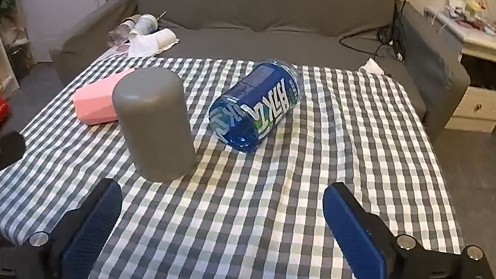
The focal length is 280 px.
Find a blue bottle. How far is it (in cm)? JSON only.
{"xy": [249, 109], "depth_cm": 26.8}
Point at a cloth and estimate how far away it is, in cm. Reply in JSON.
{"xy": [227, 251], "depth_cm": 20.9}
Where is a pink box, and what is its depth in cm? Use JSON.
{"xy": [92, 99], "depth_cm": 33.0}
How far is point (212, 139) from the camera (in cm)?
32.5
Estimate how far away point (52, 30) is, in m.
1.61
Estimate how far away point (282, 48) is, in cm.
97.6
